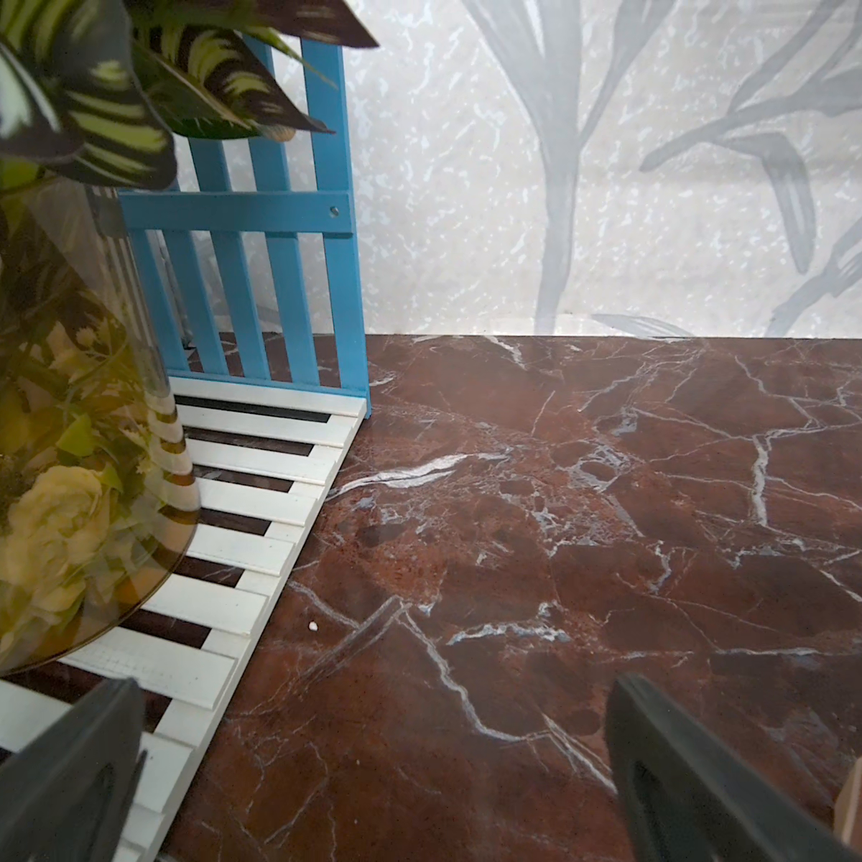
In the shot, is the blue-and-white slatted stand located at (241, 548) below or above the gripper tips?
The blue-and-white slatted stand located at (241, 548) appears above the gripper tips in the shot.
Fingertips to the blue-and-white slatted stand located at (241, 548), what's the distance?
About 166 millimeters from the blue-and-white slatted stand located at (241, 548).
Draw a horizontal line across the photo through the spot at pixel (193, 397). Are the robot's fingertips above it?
No.
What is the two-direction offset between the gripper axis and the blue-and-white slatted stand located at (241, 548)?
To center the blue-and-white slatted stand located at (241, 548) on the tool axis, the gripper moves 65 millimeters left and 75 millimeters down.
